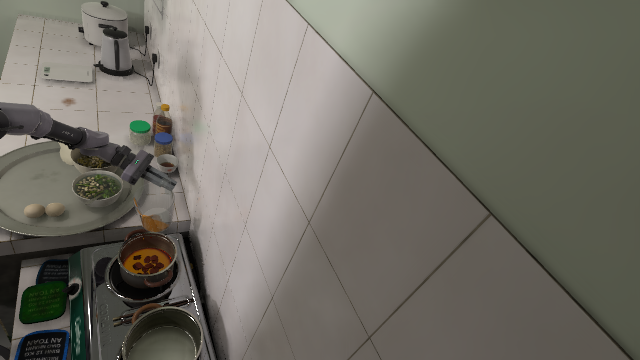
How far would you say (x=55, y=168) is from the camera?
4.405ft

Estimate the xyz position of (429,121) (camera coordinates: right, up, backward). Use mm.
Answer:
(113, 61, -347)

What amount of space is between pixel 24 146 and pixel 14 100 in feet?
1.218

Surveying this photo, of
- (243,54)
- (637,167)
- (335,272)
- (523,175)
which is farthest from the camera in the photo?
(243,54)

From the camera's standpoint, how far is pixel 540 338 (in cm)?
26.4

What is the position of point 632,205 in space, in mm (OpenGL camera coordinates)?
(202, -16, -216)

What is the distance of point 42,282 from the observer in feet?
3.685

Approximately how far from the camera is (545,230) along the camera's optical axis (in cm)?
26.0

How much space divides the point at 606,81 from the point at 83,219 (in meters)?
1.469

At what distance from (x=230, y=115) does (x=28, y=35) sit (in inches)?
75.51

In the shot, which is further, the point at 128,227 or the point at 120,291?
the point at 128,227

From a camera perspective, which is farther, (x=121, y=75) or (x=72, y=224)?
(x=121, y=75)

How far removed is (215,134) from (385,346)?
0.790 m

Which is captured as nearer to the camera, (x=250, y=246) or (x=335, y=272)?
(x=335, y=272)

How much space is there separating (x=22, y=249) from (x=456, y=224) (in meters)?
1.408

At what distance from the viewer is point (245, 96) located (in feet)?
2.557

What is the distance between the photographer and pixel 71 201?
1.261m

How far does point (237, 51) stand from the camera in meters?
0.807

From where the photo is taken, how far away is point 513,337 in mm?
282

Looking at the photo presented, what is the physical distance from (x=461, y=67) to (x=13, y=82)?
2108 millimetres

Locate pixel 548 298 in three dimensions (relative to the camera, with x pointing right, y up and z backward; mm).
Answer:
(176, -91, -258)

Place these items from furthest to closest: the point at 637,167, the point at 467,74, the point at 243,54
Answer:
the point at 243,54
the point at 467,74
the point at 637,167

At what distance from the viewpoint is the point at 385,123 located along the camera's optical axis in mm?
396
